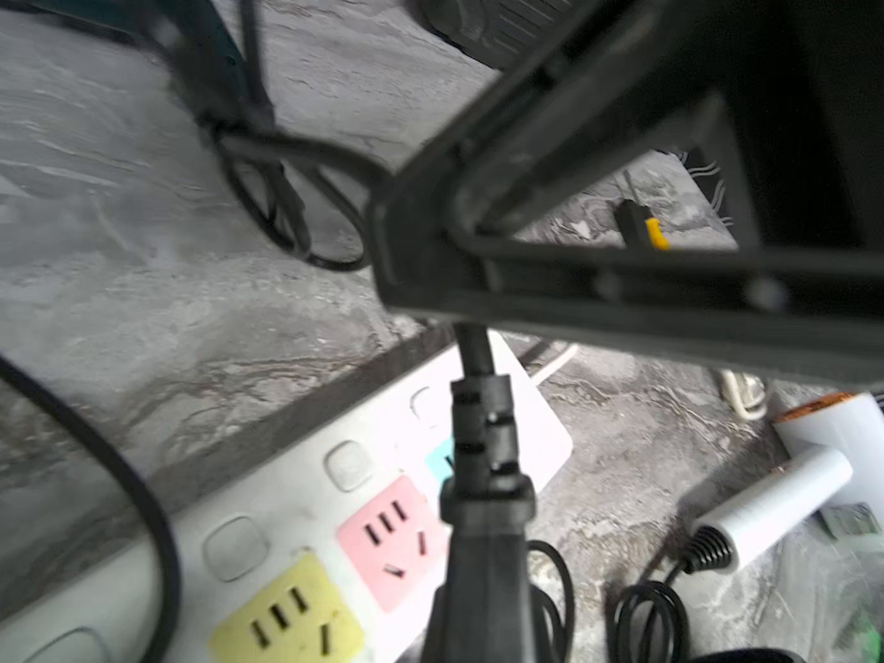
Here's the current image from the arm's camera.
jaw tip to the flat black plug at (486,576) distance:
2.2 centimeters.
